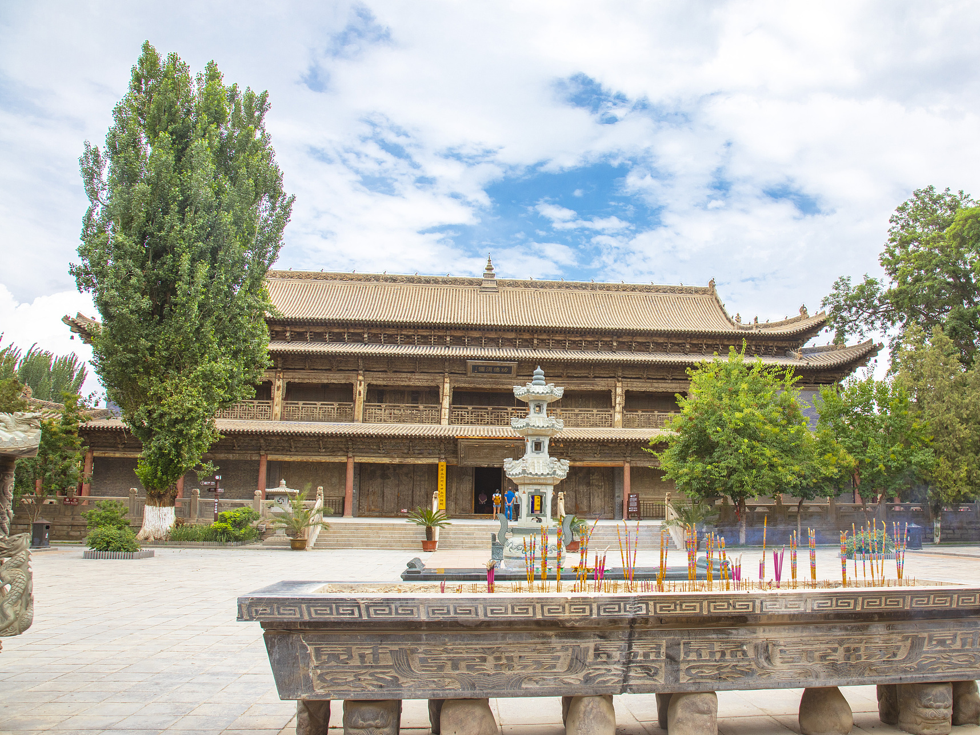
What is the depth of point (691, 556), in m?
4.285
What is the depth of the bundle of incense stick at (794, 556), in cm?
417.2
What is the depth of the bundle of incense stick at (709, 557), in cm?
401.6
